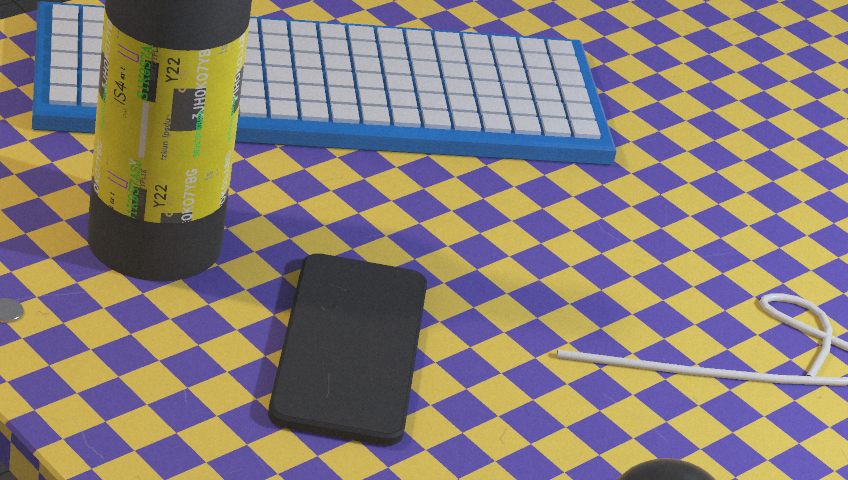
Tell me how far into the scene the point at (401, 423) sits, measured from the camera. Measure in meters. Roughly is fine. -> It's roughly 1.2 m from the lens.
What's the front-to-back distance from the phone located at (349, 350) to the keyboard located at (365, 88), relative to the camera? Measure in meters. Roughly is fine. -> Roughly 0.2 m.
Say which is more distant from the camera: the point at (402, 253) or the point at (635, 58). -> The point at (635, 58) is the more distant one.
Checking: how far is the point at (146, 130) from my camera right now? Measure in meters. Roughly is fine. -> Roughly 1.2 m from the viewpoint.
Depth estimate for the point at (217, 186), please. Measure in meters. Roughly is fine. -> It's roughly 1.2 m from the lens.
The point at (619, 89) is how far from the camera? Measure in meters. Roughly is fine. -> About 1.5 m from the camera.
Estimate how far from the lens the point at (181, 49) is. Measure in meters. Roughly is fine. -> About 1.1 m.
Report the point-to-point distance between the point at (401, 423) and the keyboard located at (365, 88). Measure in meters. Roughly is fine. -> Best guess: 0.3 m.
